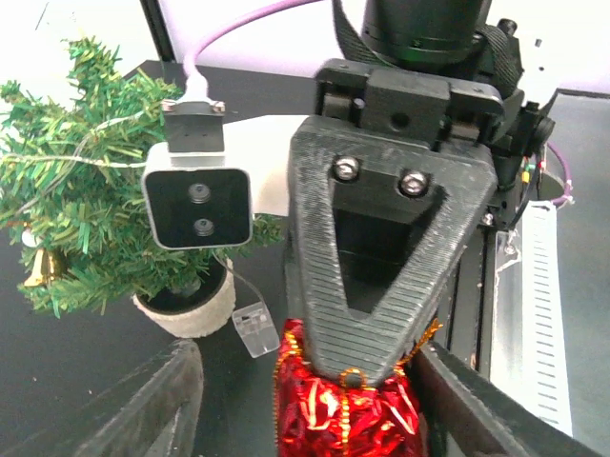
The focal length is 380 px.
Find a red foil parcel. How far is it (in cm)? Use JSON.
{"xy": [325, 418], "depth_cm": 7.3}
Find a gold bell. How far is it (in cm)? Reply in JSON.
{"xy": [48, 270], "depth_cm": 27.6}
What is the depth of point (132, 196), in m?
0.233
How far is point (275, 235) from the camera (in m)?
0.300
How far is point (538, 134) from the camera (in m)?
0.433
